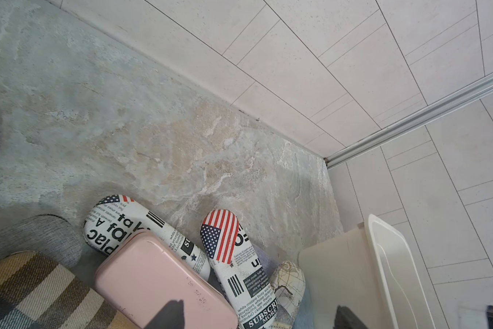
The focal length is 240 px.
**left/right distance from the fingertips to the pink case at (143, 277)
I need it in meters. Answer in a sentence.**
The horizontal offset in the image from the tool tip to the pink case at (143, 277) is 0.118 m left.

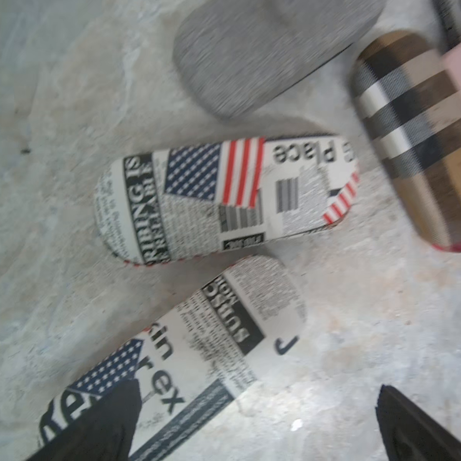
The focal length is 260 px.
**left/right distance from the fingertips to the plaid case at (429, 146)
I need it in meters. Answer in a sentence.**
The horizontal offset in the image from the tool tip to the plaid case at (429, 146) is 0.114 m right.

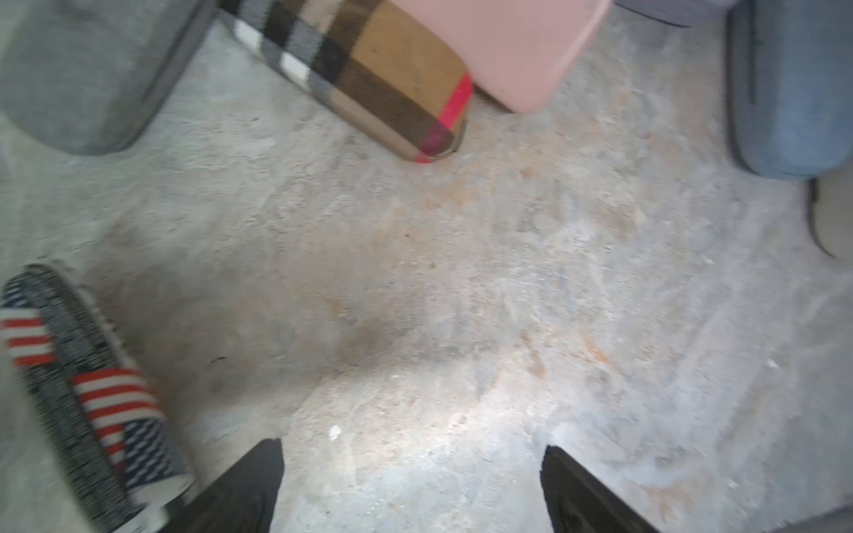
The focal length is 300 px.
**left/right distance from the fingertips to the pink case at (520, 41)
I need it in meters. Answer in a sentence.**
The horizontal offset in the image from the tool tip to the pink case at (520, 41) is 0.064 m right.

